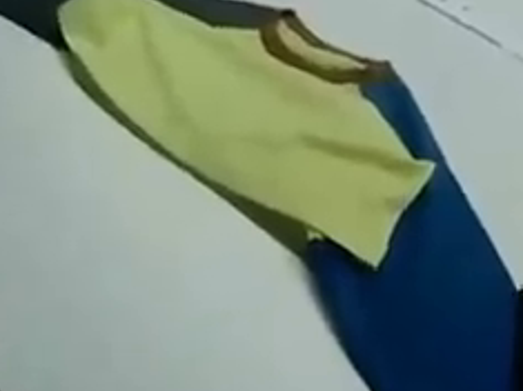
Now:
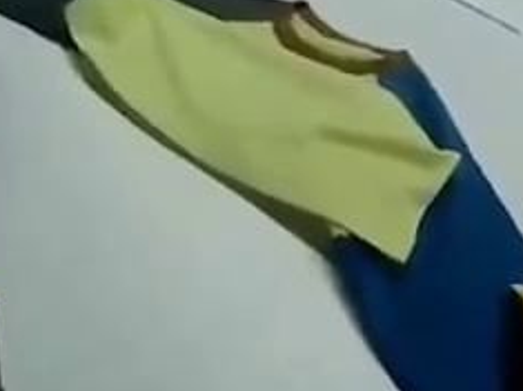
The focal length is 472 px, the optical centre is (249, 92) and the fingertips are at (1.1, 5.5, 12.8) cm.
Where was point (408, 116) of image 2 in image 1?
[387, 126]
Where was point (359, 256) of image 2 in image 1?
[334, 260]
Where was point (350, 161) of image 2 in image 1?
[330, 168]
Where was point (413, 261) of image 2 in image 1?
[385, 267]
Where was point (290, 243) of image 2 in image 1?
[269, 246]
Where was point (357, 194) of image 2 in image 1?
[335, 200]
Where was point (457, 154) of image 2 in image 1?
[433, 164]
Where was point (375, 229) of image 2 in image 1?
[350, 235]
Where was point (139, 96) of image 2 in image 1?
[127, 98]
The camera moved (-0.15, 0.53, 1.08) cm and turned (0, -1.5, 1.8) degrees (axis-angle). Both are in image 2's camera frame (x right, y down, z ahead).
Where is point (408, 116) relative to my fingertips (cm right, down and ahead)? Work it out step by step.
Match in image 1: (387, 126)
Lens distortion: small
With the camera's turn undone = (387, 126) rotated by (0, 1.5, -1.8) degrees = (402, 122)
Disparity in x = 402 − 408 = -6 px, too small to triangulate
Depth by eye ≈ 33.1 cm
Right of the camera ≈ 11.6 cm
Down from the camera ≈ 1.8 cm
Offset = (right, down, depth) − fingertips = (11.6, 1.8, 33.1) − (1.1, 5.5, 12.8) = (10.5, -3.7, 20.3) cm
Between the fingers? no
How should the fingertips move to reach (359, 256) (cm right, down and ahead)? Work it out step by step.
Match in image 1: (334, 260)
Lens distortion: too large to triangulate
Depth by eye ≈ 26.0 cm
Right of the camera ≈ 6.5 cm
Down from the camera ≈ 9.7 cm
Offset = (right, down, depth) − fingertips = (6.5, 9.7, 26.0) − (1.1, 5.5, 12.8) = (5.4, 4.2, 13.2) cm
Between the fingers? no
